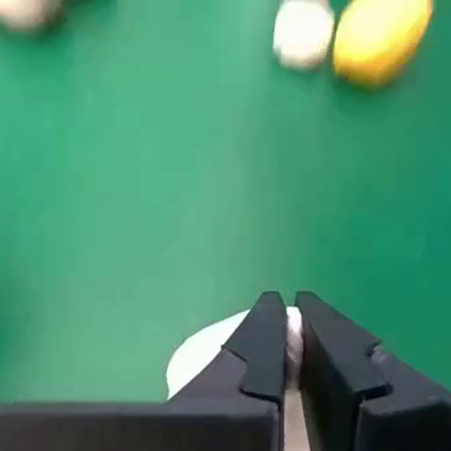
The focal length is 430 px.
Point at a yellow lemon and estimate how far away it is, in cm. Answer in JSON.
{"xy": [383, 24], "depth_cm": 25.5}
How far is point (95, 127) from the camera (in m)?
0.25
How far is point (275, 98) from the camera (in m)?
0.27
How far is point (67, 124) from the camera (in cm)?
24.9
